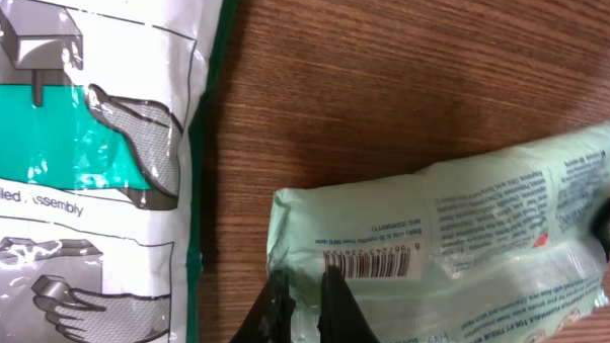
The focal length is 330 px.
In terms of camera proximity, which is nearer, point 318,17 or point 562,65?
point 318,17

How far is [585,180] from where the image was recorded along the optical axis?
4.33 inches

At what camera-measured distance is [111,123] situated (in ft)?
0.23

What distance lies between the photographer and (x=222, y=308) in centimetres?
10.8

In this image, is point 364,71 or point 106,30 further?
point 364,71

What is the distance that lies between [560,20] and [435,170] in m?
0.07

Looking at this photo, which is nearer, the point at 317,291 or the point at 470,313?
the point at 317,291

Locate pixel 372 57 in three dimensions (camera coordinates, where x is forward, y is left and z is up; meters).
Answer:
(0.100, -0.021, 0.035)

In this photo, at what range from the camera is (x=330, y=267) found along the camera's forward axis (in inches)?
3.54

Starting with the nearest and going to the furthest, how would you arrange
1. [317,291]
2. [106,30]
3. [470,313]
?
[106,30] < [317,291] < [470,313]

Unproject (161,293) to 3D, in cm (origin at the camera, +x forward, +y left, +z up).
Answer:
(8.4, 3.6, -3.1)

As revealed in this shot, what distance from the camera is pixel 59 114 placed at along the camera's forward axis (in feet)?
0.23

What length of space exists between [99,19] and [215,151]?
41mm

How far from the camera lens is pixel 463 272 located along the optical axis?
104mm

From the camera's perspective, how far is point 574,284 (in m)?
0.12

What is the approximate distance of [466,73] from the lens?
110 millimetres

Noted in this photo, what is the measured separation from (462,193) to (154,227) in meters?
0.09

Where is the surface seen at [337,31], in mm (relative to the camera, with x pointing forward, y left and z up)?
(95, -10, 40)

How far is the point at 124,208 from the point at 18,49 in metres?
0.04

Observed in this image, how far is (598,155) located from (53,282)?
0.17 m

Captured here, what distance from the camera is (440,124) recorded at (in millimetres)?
112

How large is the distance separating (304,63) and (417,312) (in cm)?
8.4

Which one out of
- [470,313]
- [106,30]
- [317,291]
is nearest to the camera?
[106,30]
